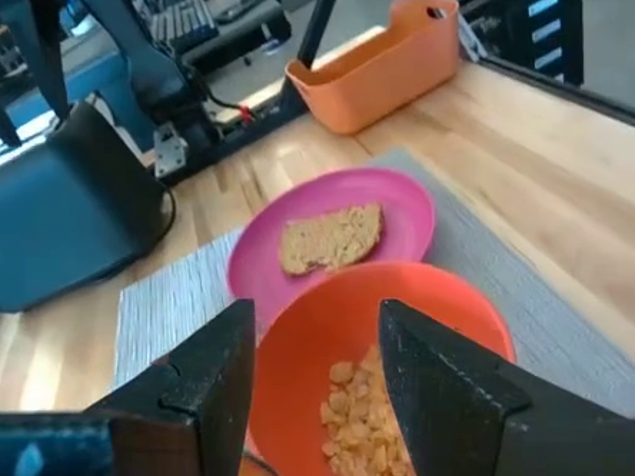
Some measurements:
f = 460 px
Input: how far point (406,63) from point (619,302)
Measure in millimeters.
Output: 364
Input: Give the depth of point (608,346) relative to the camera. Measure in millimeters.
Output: 289
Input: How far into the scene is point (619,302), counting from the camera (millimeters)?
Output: 307
